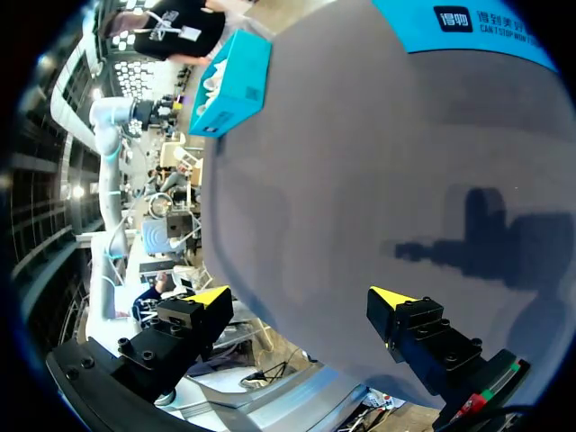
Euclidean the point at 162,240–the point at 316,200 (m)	3.346
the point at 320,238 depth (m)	0.351
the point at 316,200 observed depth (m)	0.353
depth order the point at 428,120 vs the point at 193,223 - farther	point at 193,223
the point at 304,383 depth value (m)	0.512
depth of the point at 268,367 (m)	2.115
